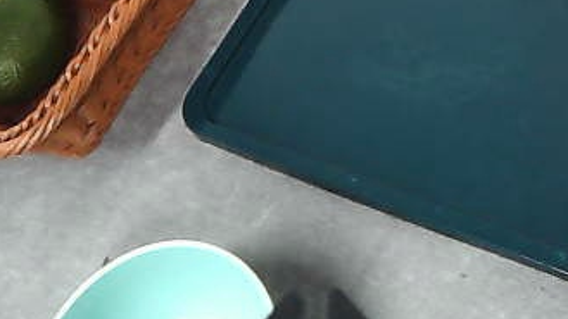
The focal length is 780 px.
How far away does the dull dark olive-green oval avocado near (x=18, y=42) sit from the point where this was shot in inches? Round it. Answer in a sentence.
Relative to the camera, the dull dark olive-green oval avocado near (x=18, y=42) sits at a depth of 19 in.
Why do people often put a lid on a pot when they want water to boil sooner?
A lid traps heat and steam, so the water warms up faster.
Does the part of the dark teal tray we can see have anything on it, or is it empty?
The part of the tray in view is empty.
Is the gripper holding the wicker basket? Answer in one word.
No
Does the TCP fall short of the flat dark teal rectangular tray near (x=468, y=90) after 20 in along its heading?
No.
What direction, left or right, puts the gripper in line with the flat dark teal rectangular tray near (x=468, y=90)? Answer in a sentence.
To grasp the flat dark teal rectangular tray near (x=468, y=90), the jaws have to slide right.
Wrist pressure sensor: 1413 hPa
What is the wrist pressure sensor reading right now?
The wrist pressure sensor reads 1413 hPa.
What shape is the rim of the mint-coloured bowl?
The bowl's rim is curved and looks round.
